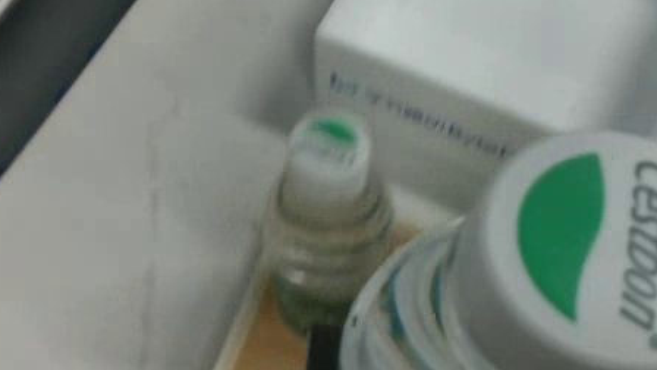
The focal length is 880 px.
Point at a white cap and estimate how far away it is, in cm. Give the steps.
Pixel: (327, 171)
Opposite edges: (322, 208), (336, 109)
Apparent size = sqrt((336 - 322)^2 + (208 - 109)^2) = 100 px
Real size: about 4.0 cm
Depth = focal length * real size / apparent size = 880 * 4.0 / 100 = 35.2 cm
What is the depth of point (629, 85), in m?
0.55
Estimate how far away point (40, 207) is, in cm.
52.7
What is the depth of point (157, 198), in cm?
52.8
